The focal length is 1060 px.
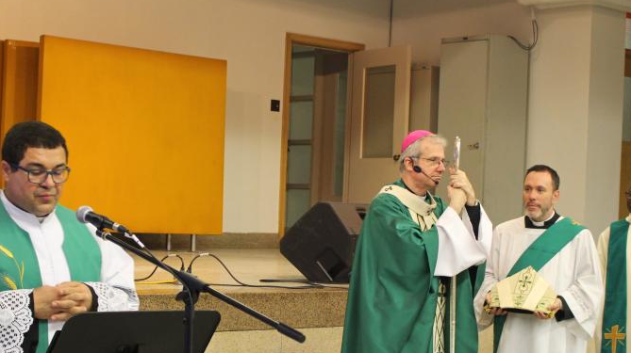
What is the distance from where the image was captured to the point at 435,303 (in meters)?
4.40

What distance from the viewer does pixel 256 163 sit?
10.1 meters

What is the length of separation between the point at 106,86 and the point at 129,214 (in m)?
1.06

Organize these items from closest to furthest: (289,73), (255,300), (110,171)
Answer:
(255,300) < (110,171) < (289,73)

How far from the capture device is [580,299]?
4.99m

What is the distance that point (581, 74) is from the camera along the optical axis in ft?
30.3

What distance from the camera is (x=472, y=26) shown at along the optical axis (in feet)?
34.3

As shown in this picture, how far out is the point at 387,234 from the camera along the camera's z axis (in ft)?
14.3

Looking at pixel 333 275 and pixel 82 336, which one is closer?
pixel 82 336

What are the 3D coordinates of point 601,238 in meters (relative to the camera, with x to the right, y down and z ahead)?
(1.71, 0.37, 6.36)

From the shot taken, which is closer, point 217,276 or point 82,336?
point 82,336

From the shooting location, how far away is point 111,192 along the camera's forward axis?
8.50m

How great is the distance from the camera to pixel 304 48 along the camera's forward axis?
11.5m

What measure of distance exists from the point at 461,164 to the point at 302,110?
2.35 meters

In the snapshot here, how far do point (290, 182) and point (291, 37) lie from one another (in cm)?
174

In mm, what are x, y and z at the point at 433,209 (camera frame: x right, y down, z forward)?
(506, 142, 4552)

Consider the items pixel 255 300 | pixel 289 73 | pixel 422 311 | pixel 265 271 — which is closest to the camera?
pixel 422 311

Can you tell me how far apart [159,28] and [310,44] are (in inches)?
71.0

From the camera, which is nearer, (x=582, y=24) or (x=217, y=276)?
(x=217, y=276)

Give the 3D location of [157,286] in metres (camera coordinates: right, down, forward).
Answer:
(-0.82, 0.57, 5.42)

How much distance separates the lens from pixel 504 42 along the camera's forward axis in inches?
377

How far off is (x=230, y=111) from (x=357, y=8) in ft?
6.48

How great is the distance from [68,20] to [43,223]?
625cm
